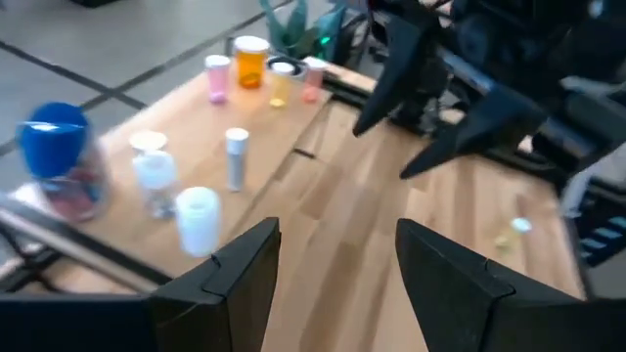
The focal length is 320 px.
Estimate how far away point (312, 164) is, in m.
0.63
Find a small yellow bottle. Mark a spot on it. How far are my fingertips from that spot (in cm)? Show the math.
Where the fingertips would meet: at (344, 233), depth ≈ 11.0 cm
Small yellow bottle: at (284, 68), depth ≈ 43.7 cm
Forward = object depth − fingertip depth = 43.7 − 11.0 = 32.7 cm
Right of the fingertips ≈ -5.3 cm
Down from the fingertips ≈ -17.1 cm
Total distance = √(forward² + right² + down²) = √(32.7² + (-5.3)² + (-17.1)²) = 37.3 cm
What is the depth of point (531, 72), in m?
0.20
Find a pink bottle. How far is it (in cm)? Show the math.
Pixel: (216, 62)
Edge pixels: (218, 55), (218, 103)
Apparent size = 103 − 55 = 48 px
Physical size ≈ 6.5 cm
Depth = focal length × physical size ÷ apparent size = 320 × 6.5 ÷ 48 = 43.3 cm
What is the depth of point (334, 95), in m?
0.82
